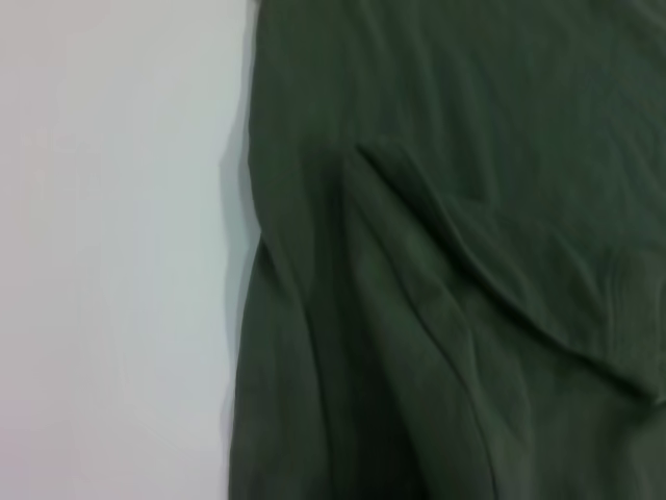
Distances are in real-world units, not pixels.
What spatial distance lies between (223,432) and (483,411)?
98 millimetres

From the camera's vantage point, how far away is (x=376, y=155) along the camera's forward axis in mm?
267

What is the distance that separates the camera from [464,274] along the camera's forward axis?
268 mm

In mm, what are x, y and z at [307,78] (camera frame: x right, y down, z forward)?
(-8, -77, 279)

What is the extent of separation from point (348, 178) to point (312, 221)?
1.06 inches

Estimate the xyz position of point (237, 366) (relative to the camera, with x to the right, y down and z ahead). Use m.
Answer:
(-0.030, 0.038, 0.218)

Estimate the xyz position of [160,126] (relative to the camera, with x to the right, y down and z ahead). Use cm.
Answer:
(-6.3, -4.9, 24.4)

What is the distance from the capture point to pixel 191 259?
22.6 cm

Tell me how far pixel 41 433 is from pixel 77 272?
5.2 centimetres

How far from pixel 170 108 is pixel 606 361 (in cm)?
21.4

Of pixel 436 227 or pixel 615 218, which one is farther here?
pixel 615 218

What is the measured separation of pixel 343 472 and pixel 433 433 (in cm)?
3.4

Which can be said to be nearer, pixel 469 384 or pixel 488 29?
pixel 469 384

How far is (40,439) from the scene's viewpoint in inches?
7.26

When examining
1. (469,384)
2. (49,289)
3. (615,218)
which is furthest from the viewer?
(615,218)

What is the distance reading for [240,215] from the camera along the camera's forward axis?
24.2 cm

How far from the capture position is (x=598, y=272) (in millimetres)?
308

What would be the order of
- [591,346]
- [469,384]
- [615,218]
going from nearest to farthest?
[469,384] → [591,346] → [615,218]

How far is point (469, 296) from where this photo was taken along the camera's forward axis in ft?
0.867

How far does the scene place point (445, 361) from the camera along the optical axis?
0.783 feet

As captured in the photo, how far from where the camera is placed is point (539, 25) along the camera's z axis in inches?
14.73

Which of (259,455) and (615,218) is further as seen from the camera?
(615,218)

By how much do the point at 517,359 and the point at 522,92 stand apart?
0.156 m
